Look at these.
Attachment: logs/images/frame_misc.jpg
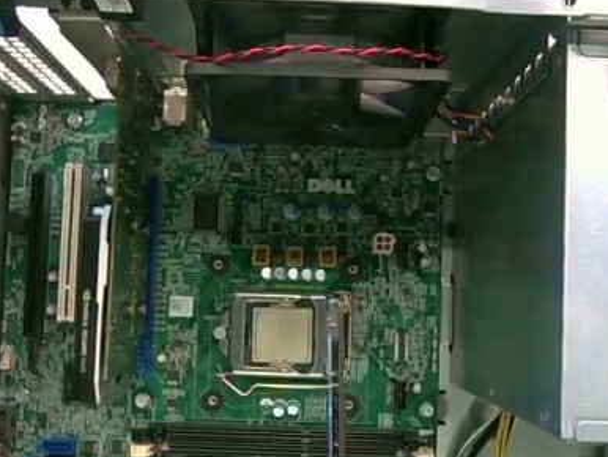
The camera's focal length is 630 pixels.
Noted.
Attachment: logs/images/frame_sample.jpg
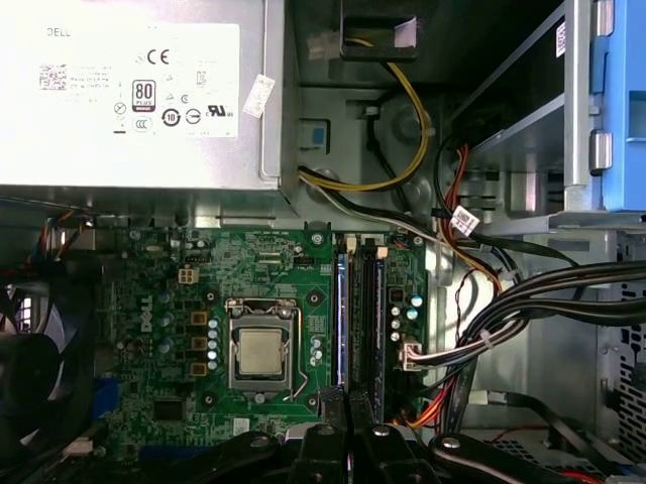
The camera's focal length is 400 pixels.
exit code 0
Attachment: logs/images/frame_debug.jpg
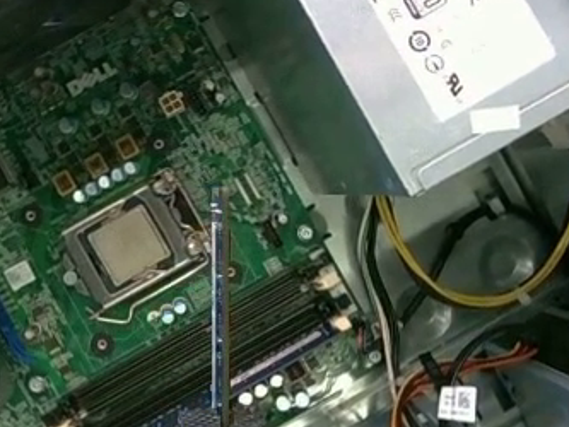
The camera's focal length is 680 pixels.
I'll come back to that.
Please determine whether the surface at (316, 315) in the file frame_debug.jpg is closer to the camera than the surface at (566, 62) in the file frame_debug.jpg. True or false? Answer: False.
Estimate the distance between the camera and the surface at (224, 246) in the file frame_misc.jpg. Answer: 0.349 m.
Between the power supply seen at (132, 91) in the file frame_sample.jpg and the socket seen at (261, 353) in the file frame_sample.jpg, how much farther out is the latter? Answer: 0.135 m.
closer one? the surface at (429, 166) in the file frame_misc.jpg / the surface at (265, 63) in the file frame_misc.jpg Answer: The surface at (265, 63) in the file frame_misc.jpg.
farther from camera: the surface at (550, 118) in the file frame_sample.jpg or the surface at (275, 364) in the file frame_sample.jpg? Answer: The surface at (275, 364) in the file frame_sample.jpg.
